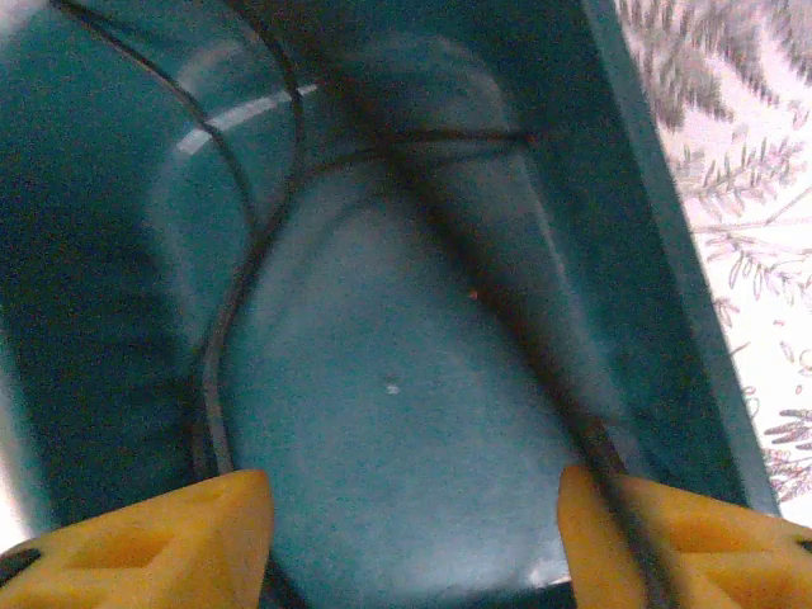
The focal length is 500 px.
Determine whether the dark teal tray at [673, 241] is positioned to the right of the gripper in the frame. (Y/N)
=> Y
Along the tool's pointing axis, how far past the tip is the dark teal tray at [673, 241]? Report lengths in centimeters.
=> 2.1 cm
